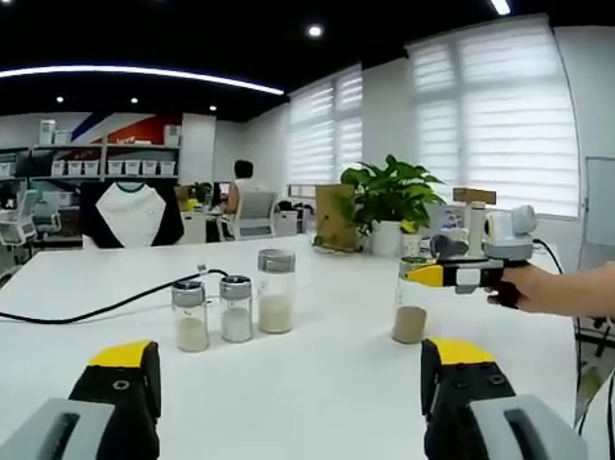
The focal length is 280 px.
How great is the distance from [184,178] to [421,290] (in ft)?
16.622

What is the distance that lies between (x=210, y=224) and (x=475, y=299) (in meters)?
2.853

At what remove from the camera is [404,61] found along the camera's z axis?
250.2 centimetres

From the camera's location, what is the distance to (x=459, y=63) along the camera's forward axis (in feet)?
6.626

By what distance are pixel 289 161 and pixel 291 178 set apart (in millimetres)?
288

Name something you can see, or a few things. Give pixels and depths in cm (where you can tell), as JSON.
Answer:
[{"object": "black cable", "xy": [67, 320]}, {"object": "potted plant", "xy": [389, 202], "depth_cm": 90.5}]

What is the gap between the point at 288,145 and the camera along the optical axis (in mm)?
4406

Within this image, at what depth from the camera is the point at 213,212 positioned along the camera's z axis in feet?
9.380

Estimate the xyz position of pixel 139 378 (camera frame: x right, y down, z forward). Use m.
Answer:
(-0.058, 0.053, 0.074)

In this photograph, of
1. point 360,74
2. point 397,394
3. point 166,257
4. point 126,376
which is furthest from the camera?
point 360,74

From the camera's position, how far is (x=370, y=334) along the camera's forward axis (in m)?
0.405

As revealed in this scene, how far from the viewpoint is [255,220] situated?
277.3 cm

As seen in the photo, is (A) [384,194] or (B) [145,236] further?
(B) [145,236]

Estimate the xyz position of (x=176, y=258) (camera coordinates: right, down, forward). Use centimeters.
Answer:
(-41.0, 9.3, 79.7)

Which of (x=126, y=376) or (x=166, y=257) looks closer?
(x=126, y=376)

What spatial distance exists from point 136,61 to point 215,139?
2.520 m

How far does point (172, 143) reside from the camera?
175.31 inches

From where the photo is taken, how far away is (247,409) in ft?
0.746
